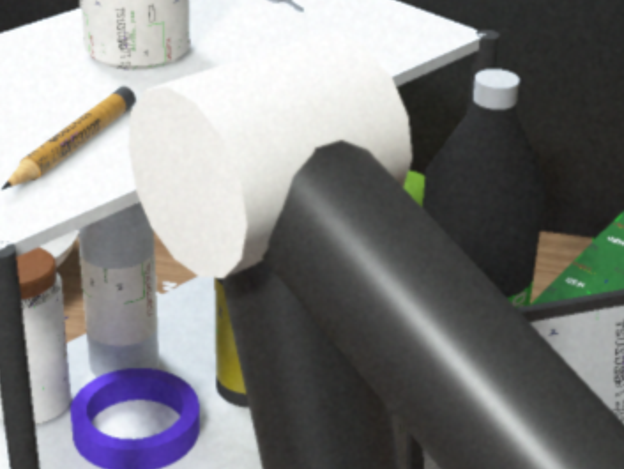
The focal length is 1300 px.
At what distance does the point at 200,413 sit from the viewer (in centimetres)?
105.2

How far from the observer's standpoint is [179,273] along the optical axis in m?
1.24

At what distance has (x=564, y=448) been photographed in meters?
0.48

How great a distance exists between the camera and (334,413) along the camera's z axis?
585 millimetres

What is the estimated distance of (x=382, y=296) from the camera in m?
0.51

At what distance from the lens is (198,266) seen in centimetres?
56.8

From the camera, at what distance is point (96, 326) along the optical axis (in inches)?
41.59
